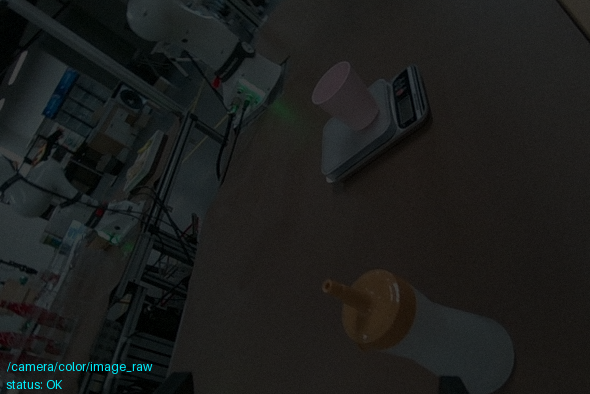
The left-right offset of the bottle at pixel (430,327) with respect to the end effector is 7.0 cm to the right.
